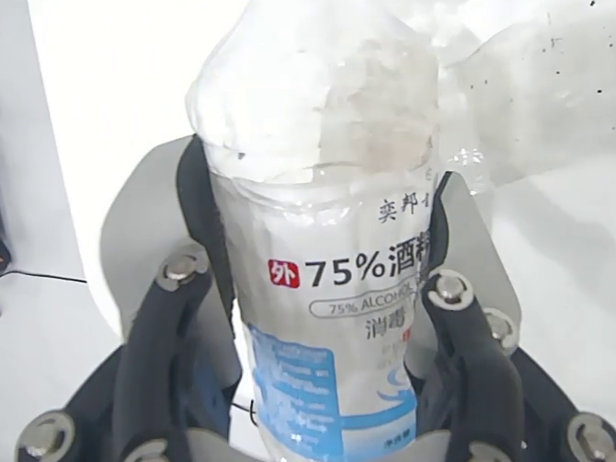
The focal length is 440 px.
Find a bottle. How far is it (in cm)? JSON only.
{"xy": [310, 107], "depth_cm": 8.8}
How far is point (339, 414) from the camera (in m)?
0.12
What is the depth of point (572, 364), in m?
0.15
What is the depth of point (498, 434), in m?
0.06
